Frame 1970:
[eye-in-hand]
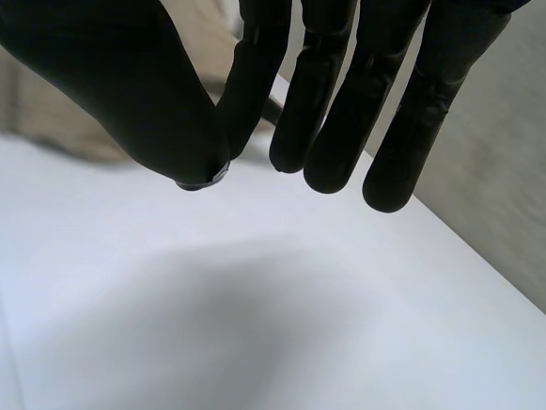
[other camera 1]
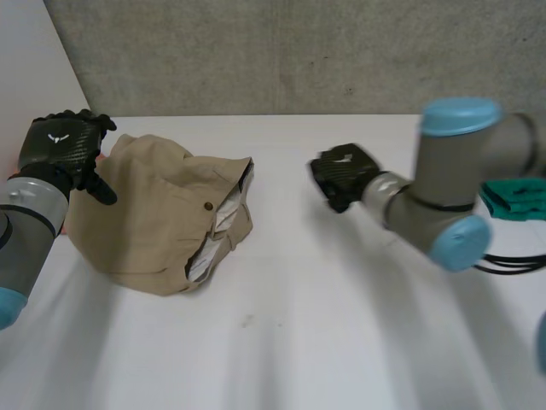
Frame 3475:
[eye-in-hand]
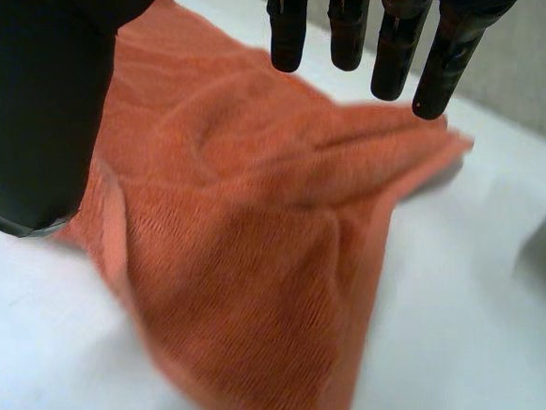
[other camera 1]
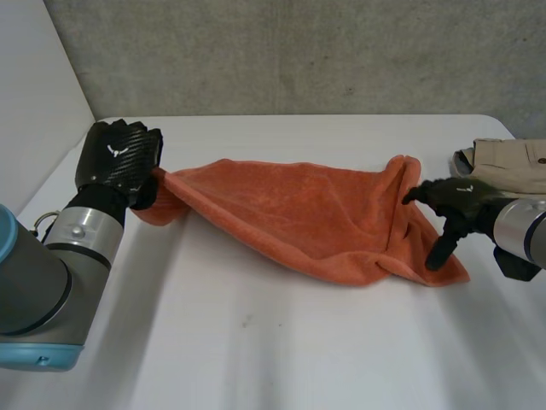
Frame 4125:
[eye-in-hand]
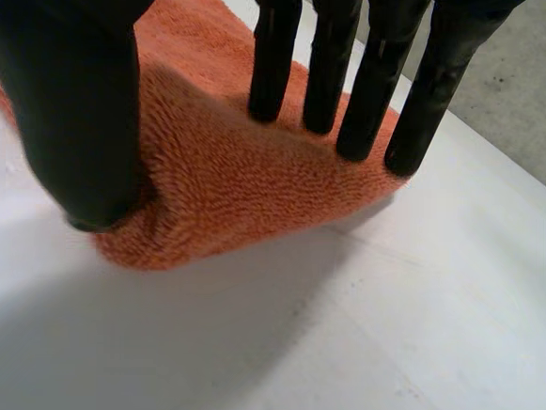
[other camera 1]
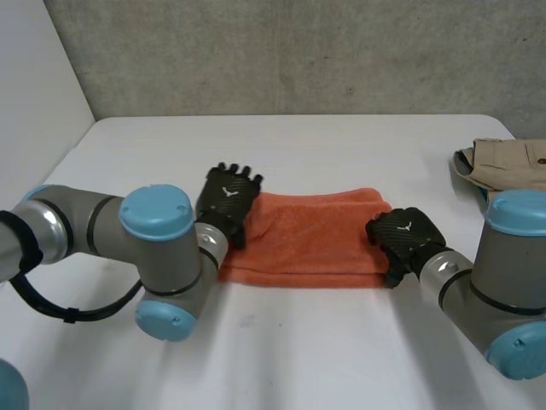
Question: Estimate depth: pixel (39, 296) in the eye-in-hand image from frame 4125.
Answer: The depth of pixel (39, 296) in the eye-in-hand image from frame 4125 is 4.0in.

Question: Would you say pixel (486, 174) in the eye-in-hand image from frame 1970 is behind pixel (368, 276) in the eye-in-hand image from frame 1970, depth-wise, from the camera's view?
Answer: Yes

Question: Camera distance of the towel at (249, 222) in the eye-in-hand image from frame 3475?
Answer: The estimated depth of the towel at (249, 222) in the eye-in-hand image from frame 3475 from the camera is 9.4in.

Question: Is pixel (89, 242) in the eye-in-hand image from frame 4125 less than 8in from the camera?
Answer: Yes

